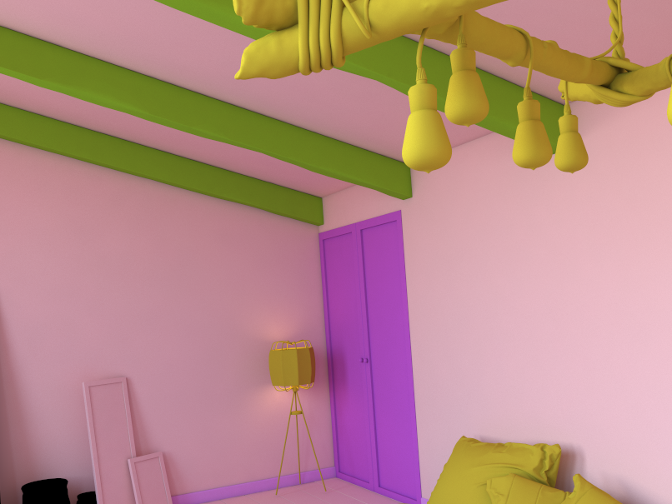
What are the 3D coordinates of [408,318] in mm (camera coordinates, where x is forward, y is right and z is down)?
(6303, 619, 572)

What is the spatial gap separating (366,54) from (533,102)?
2.24 meters

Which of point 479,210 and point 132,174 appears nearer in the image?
point 479,210

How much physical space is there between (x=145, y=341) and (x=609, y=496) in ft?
14.7

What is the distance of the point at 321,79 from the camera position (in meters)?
4.87

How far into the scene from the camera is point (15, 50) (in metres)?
4.95

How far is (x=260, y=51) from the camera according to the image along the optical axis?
1.59 m

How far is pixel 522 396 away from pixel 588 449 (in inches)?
25.6

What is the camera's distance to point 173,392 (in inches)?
277

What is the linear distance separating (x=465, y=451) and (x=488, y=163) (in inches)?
80.0

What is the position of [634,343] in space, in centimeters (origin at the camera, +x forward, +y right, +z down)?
(415, 170, 52)

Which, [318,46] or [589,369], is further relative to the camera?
[589,369]

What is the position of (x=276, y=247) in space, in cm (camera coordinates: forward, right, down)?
(764, -61, -5)

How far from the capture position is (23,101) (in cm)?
635

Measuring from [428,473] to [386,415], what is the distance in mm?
796

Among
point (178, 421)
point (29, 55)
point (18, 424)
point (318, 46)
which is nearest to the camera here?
point (318, 46)

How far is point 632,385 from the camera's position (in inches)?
164

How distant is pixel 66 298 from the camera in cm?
670

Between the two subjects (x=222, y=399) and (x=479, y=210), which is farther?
(x=222, y=399)

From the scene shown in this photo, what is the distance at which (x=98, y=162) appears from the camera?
6820mm

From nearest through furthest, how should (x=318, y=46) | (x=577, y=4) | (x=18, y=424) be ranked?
(x=318, y=46) < (x=577, y=4) < (x=18, y=424)

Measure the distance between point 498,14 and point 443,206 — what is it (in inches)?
88.1

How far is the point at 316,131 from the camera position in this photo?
19.1ft
